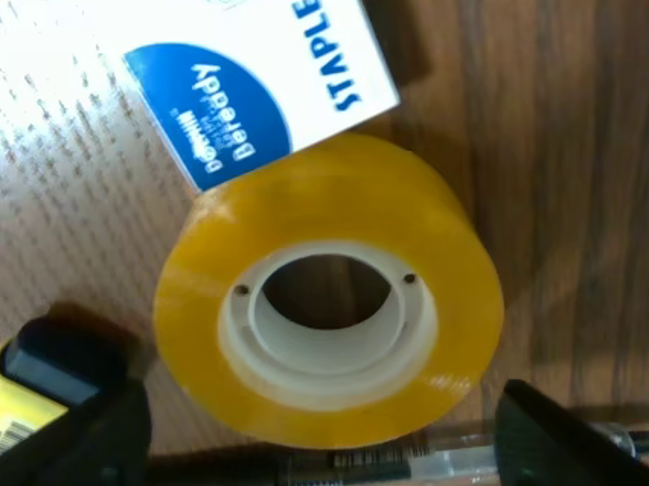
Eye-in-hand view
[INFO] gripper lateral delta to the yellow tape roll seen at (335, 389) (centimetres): 0.4 to the right
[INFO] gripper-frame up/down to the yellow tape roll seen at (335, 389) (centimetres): 0.5 up
